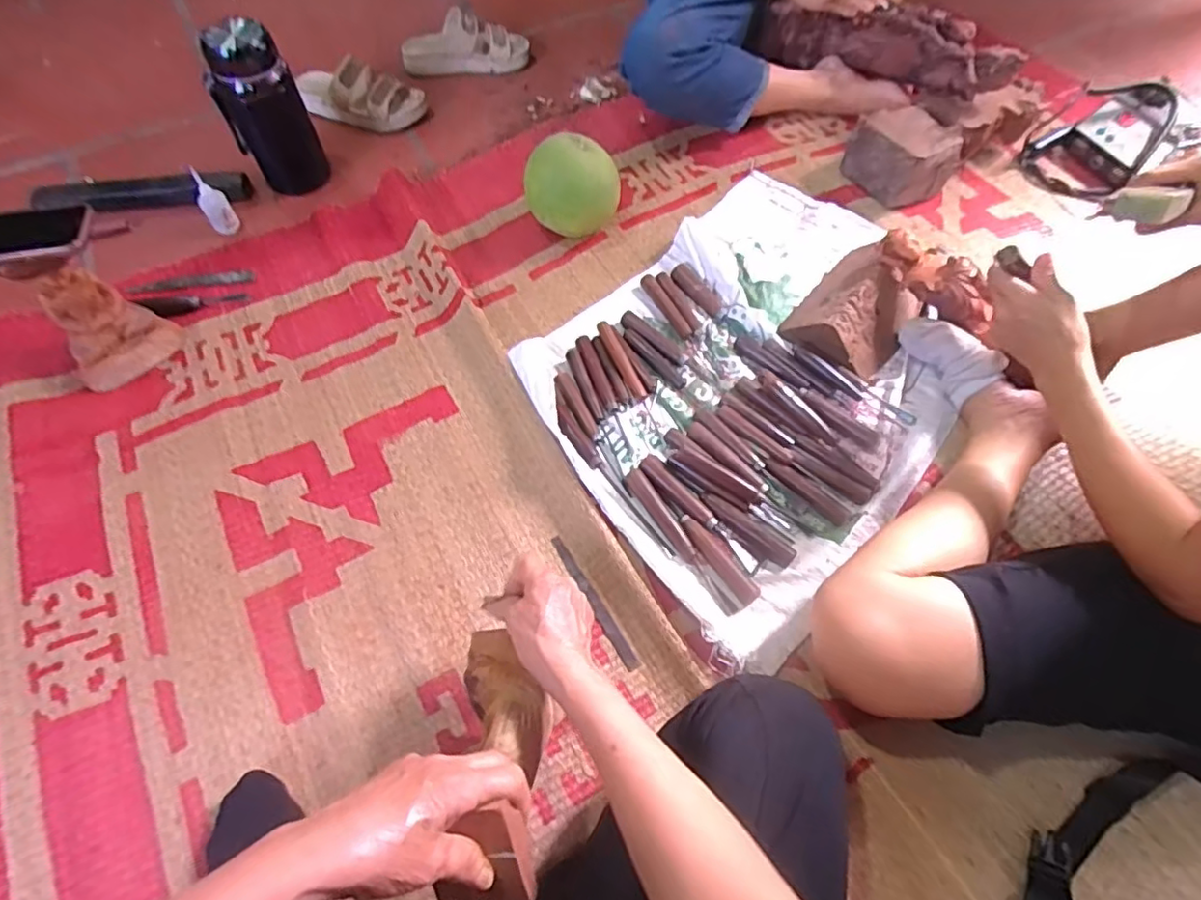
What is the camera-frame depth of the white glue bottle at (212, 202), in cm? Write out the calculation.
Opposite edges: (191, 169), (233, 235)
True size across the line of sight: about 11.4 cm
Size in pixels = sqrt((233 - 191)^2 + (235 - 169)^2) = 78 px
Focal length: about 600 px
Depth = focal length * true size / size in pixels = 600 * 11.4 / 78 = 87.7 cm
